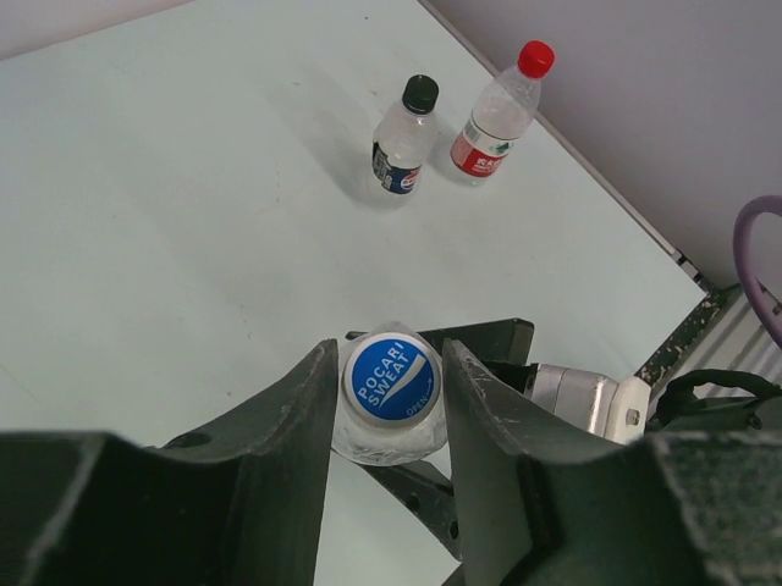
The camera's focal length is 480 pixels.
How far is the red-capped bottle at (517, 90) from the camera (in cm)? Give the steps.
True size ≈ 15.6 cm
Opposite edges: (464, 171), (548, 45)
Apparent size = √((548 - 464)² + (171 - 45)²) = 151 px
Depth = focal length · true size / apparent size = 480 · 15.6 / 151 = 49.6 cm
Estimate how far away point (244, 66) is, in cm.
58.3
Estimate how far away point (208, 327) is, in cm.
45.4
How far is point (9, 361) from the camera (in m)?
0.407
